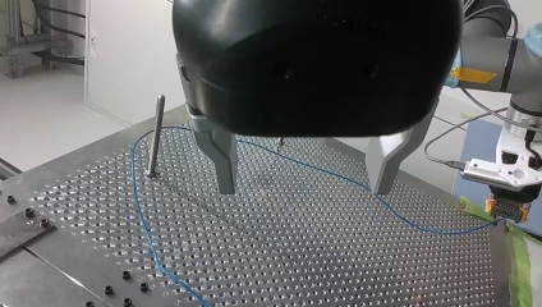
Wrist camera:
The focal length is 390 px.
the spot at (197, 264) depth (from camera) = 0.6 metres
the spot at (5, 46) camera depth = 2.0 metres
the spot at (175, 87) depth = 1.8 metres
